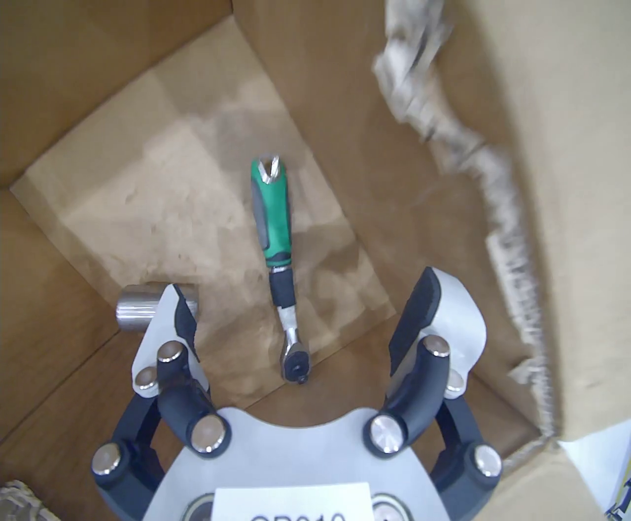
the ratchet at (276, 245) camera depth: 19.2 cm
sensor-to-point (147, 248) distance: 19.8 cm
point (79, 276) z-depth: 19.4 cm
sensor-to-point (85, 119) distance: 16.3 cm
